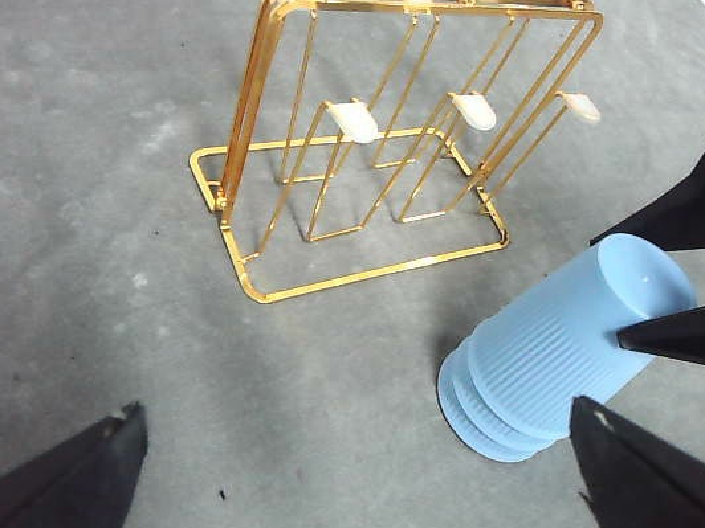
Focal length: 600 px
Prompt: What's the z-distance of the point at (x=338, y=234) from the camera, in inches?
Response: 17.3 inches

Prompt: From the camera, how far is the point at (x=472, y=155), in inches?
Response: 21.3 inches

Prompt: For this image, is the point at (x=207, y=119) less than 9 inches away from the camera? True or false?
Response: false

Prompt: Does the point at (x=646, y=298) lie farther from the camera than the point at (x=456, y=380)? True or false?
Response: false

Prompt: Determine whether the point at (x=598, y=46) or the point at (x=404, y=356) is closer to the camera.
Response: the point at (x=404, y=356)

